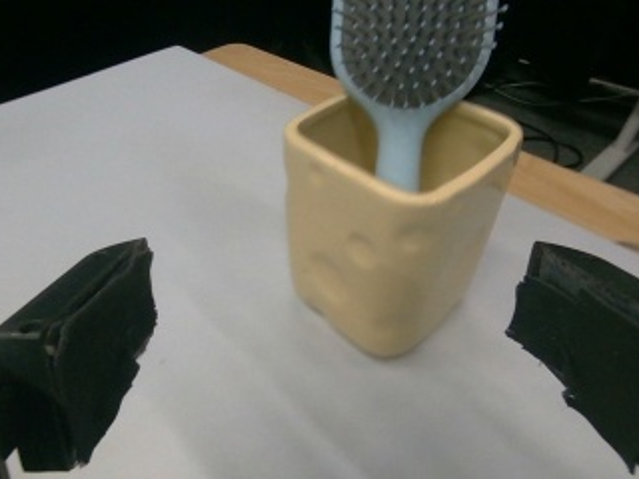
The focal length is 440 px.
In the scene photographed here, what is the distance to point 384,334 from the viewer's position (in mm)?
212

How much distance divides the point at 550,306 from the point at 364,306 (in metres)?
0.127

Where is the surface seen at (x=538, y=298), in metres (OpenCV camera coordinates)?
(0.041, 0.011, 0.083)

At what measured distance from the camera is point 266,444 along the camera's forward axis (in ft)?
0.658

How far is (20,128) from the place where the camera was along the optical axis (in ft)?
1.340

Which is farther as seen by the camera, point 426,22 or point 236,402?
point 236,402

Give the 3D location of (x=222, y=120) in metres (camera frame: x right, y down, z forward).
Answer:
(-0.095, -0.116, 0.419)

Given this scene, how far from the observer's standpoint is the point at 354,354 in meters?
0.236

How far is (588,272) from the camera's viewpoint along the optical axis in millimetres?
75

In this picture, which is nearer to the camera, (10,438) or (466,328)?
(10,438)

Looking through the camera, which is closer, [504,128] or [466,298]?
[504,128]

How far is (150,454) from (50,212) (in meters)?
0.213

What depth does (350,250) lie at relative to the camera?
0.620 feet

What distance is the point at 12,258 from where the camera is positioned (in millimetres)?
283

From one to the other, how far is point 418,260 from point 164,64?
1.531ft

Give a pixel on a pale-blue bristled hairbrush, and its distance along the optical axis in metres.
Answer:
[412, 60], 0.193 metres

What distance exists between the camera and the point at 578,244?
0.302 metres

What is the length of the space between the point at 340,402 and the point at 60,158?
1.065ft

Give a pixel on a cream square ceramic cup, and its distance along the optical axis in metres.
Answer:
[392, 248], 0.173 metres
